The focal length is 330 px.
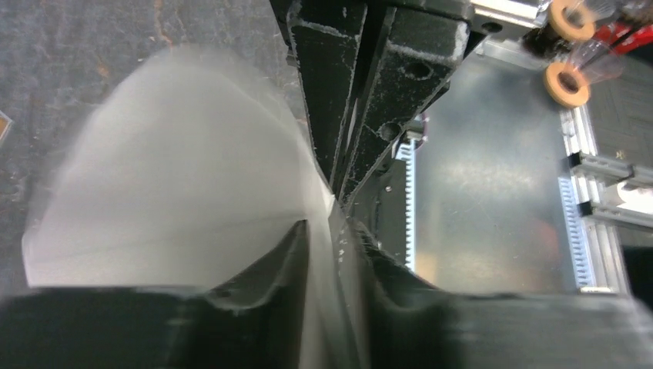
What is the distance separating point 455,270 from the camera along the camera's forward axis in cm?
55.7

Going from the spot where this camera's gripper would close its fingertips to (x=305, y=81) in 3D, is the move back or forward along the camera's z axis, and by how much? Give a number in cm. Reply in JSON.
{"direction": "back", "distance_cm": 3.6}

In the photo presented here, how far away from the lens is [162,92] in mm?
507

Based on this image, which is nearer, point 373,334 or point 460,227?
point 373,334

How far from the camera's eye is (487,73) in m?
0.751

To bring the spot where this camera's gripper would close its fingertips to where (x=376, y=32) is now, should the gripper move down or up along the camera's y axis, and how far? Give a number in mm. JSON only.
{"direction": "up", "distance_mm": 65}

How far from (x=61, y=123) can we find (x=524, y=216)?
0.788 m

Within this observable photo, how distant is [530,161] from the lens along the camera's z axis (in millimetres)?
693

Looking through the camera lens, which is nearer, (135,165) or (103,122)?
(135,165)

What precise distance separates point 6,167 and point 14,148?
2.8cm

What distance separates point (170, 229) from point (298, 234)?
34.0 cm

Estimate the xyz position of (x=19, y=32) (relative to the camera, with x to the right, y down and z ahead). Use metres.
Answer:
(-0.466, -0.229, 0.494)

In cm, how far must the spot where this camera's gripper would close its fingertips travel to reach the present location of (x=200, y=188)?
33.0

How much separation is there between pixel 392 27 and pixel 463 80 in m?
0.711

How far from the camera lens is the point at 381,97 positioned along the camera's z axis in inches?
4.38

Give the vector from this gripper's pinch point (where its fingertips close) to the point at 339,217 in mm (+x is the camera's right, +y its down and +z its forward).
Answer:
(6, -3, 16)

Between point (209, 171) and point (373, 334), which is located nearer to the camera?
point (373, 334)

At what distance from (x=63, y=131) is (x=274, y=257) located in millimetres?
523

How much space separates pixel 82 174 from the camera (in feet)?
1.465

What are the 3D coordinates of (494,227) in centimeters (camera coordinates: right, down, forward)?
(30.0, 7.7, 61.0)

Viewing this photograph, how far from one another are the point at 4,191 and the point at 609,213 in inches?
40.01

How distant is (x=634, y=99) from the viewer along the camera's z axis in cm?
187.2

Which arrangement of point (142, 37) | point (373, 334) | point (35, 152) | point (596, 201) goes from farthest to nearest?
point (596, 201)
point (142, 37)
point (35, 152)
point (373, 334)

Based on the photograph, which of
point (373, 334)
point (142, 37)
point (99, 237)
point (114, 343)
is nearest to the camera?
point (114, 343)

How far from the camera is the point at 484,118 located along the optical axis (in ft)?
2.293

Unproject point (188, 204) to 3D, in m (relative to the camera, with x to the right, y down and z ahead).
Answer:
(-0.181, 0.025, 0.419)

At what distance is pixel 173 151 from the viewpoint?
17.81 inches
